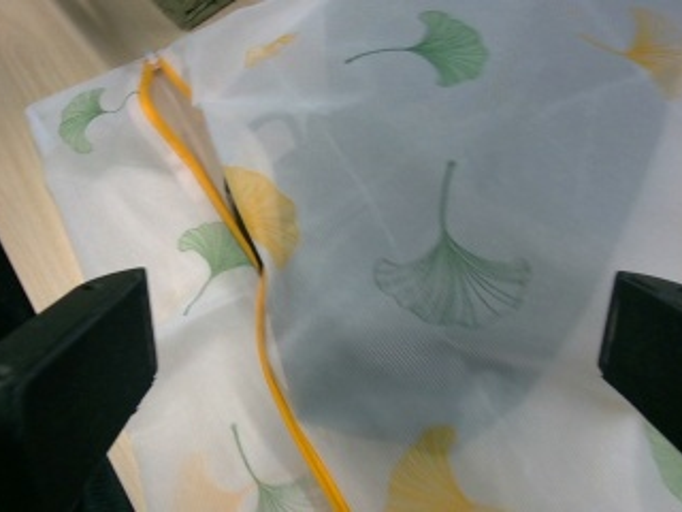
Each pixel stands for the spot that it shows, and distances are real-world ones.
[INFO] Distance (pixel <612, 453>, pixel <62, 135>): 36 centimeters
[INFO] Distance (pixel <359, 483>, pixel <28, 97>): 33 centimeters
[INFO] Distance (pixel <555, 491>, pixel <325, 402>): 10 centimeters
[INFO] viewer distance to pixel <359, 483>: 20 centimeters
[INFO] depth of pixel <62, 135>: 30 centimeters
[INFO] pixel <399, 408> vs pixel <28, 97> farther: Pixel <28, 97>
